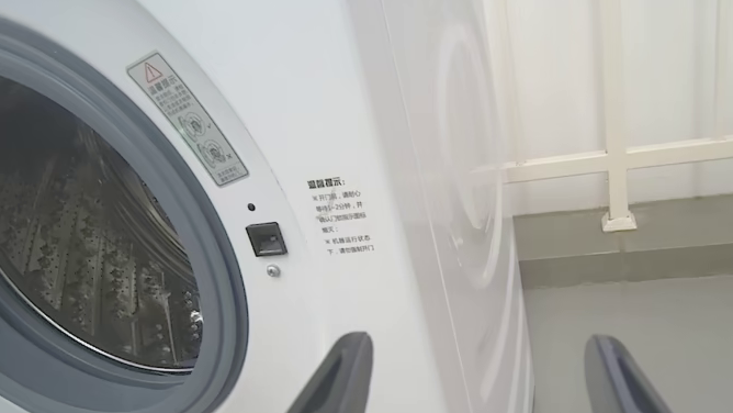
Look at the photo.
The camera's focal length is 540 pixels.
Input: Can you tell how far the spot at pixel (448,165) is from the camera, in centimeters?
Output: ~38.2 cm
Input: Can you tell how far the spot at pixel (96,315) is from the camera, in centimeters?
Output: ~57.4 cm
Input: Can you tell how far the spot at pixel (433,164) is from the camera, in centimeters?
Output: ~35.3 cm
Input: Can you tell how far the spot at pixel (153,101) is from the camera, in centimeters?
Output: ~33.5 cm
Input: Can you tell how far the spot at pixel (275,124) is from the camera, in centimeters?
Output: ~29.6 cm
